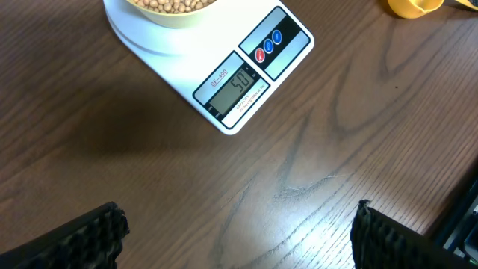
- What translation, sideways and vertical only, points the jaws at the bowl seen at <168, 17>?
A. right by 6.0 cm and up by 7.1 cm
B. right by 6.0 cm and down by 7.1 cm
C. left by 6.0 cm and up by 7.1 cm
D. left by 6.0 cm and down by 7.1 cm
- C
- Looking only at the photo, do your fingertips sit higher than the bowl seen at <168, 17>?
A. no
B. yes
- A
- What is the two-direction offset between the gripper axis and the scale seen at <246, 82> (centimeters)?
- right by 0.6 cm and up by 0.7 cm
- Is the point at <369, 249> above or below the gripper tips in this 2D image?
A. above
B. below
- B
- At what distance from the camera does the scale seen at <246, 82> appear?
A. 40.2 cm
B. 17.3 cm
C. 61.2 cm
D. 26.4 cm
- D
